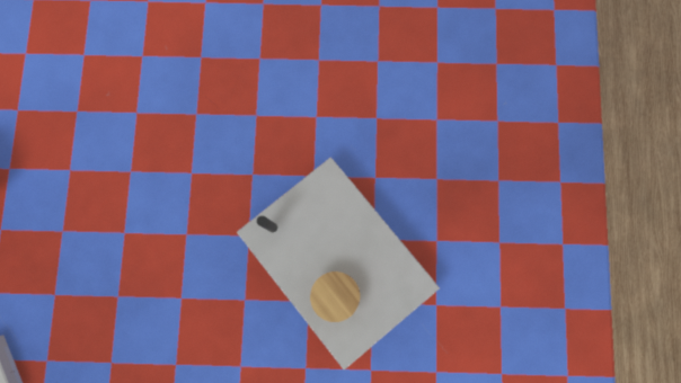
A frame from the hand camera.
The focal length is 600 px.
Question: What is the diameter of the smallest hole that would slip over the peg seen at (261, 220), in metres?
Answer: 0.005

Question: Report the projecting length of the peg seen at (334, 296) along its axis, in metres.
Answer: 0.013

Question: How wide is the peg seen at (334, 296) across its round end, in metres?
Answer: 0.025

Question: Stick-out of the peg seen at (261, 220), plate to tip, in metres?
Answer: 0.034

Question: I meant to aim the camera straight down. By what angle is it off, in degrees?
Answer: 9

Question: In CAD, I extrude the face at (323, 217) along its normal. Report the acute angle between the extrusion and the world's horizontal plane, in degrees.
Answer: 90

